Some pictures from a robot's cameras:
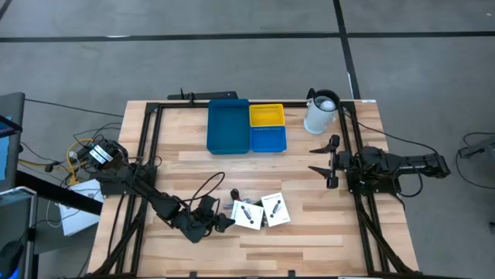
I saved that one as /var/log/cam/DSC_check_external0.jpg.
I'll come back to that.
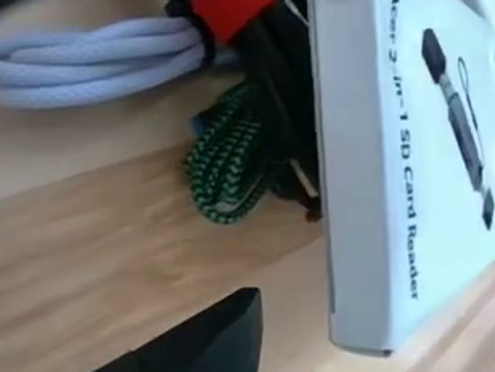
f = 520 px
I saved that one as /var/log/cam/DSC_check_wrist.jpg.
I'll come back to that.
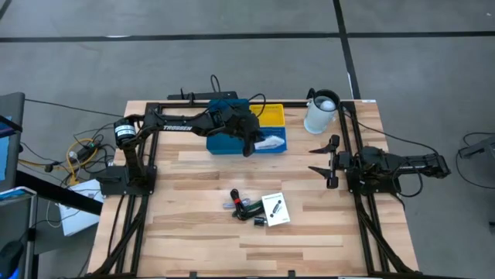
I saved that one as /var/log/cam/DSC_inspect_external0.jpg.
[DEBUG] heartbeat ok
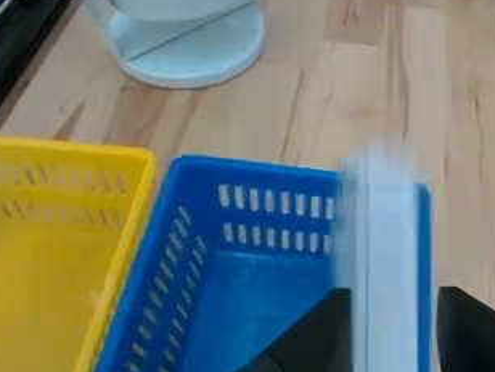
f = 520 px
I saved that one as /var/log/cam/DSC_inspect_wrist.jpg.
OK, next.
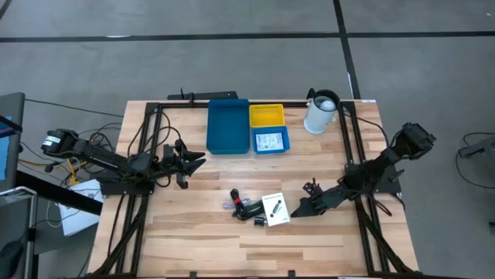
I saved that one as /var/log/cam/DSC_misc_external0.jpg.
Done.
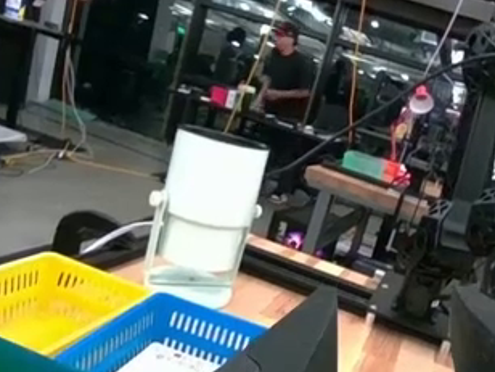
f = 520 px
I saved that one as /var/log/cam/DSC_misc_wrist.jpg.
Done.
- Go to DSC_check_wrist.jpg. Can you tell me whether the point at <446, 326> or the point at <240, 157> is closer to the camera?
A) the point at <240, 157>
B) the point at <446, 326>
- A) the point at <240, 157>
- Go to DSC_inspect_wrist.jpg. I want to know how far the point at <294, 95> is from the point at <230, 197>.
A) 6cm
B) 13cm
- B) 13cm
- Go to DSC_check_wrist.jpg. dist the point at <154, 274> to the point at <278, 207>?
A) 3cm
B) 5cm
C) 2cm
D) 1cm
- B) 5cm
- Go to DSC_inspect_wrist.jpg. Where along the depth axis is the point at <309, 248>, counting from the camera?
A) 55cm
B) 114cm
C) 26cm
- C) 26cm
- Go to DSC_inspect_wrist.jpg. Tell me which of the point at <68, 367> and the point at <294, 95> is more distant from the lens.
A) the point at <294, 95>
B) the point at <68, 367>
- A) the point at <294, 95>
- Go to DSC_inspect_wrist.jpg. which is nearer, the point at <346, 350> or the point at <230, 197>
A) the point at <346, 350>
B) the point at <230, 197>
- A) the point at <346, 350>
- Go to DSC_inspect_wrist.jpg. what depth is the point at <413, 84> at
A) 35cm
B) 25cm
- A) 35cm
